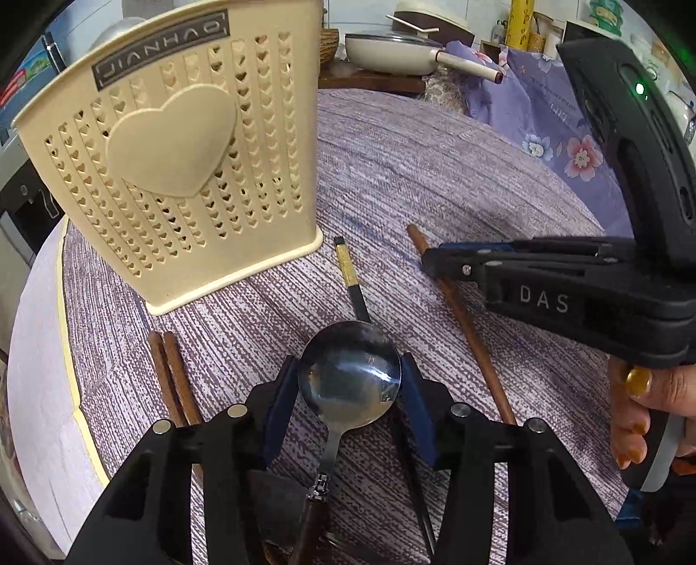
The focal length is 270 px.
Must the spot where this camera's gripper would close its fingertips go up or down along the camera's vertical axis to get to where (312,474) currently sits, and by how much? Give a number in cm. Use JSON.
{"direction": "down", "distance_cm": 4.7}

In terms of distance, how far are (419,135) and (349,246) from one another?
21.9 centimetres

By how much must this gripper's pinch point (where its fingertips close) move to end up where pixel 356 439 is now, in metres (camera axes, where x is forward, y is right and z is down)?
(-0.021, 0.004, 0.033)

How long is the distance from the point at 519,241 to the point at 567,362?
3.43 inches

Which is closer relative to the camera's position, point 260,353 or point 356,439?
point 356,439

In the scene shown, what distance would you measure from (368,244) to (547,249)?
0.11 m

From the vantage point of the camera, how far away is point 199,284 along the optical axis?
144 mm

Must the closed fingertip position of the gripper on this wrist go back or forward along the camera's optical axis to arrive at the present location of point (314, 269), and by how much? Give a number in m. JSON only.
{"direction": "forward", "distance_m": 0.032}

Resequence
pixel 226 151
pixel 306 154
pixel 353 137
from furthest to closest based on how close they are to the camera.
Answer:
pixel 353 137 > pixel 306 154 > pixel 226 151

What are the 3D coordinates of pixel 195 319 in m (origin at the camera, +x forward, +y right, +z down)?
(0.140, -0.092, 0.016)

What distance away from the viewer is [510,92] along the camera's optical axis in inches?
20.76

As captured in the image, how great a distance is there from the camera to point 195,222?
11.2cm

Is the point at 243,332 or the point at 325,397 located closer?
the point at 325,397

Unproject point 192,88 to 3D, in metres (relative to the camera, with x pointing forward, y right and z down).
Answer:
(0.062, -0.056, -0.073)

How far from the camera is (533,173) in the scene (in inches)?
10.28

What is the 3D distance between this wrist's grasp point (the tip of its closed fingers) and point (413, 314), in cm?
4.5

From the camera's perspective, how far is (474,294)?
0.510 feet

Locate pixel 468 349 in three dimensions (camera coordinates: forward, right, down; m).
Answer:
(0.135, 0.066, 0.032)

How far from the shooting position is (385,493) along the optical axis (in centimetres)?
9.4

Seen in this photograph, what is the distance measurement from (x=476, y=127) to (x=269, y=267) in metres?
0.39

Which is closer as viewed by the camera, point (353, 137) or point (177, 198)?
point (177, 198)

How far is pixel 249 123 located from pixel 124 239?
0.08 metres

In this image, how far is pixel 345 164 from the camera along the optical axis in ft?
0.76

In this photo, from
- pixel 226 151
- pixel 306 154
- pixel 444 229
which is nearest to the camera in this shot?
pixel 226 151

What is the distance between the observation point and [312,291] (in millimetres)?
154

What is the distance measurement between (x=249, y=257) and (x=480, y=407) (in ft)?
0.50

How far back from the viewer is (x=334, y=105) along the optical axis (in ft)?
1.14
